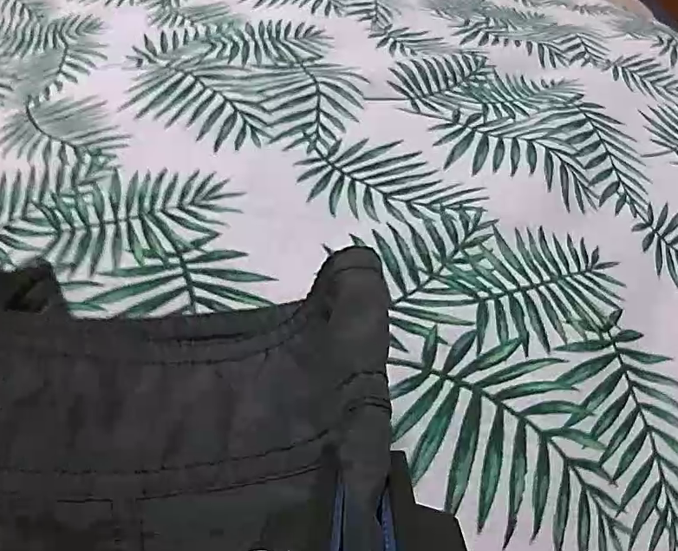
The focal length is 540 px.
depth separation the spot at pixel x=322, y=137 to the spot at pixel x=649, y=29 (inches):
6
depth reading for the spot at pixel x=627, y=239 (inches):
11
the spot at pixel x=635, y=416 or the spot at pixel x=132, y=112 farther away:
spot at pixel x=132, y=112
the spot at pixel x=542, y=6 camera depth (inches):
22
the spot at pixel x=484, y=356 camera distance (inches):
8
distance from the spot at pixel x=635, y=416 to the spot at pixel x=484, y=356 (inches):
3
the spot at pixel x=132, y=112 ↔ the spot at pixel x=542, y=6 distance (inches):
19
